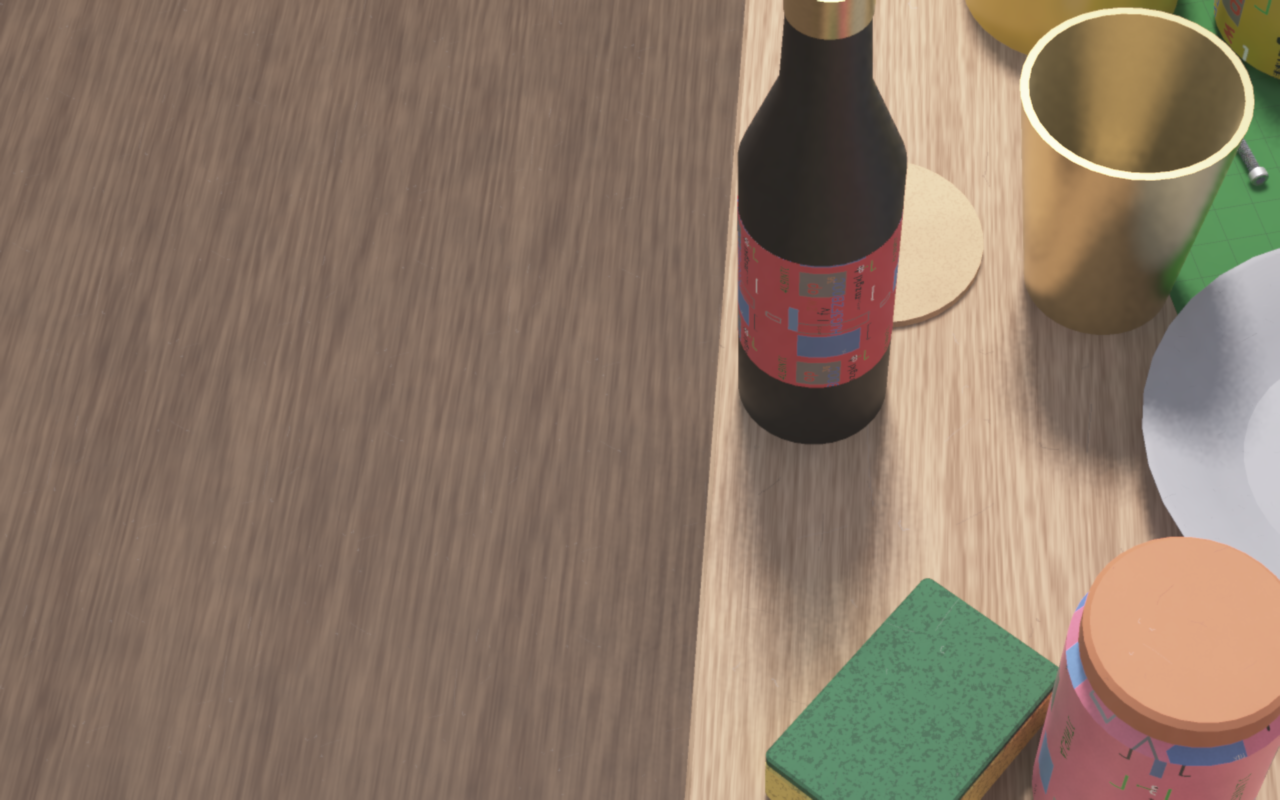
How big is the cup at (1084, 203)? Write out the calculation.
Actual size ≈ 12.9 cm
Edge pixels: (1036, 305), (1174, 15)
Size in pixels = sqrt((1174 - 1036)^2 + (305 - 15)^2) = 321 px
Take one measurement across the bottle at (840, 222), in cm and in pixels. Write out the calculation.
Actual size ≈ 5.8 cm
Edge pixels: (737, 222), (901, 222)
Size in pixels = 901 - 737 = 164 px
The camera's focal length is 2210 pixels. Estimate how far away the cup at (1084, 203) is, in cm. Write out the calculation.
Depth = focal length * actual size / size in pixels = 2210 * 12.9 / 321 = 88.8 cm
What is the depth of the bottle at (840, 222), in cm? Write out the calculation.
Depth = focal length * actual size / size in pixels = 2210 * 5.8 / 164 = 78.2 cm
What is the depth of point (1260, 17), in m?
0.95
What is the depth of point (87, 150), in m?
2.19
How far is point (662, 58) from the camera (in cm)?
223.5
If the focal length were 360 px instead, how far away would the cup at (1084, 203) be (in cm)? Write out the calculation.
Depth = focal length * actual size / size in pixels = 360 * 12.9 / 321 = 14.5 cm
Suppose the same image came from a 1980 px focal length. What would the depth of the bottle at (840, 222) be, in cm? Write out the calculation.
Depth = focal length * actual size / size in pixels = 1980 * 5.8 / 164 = 70.0 cm
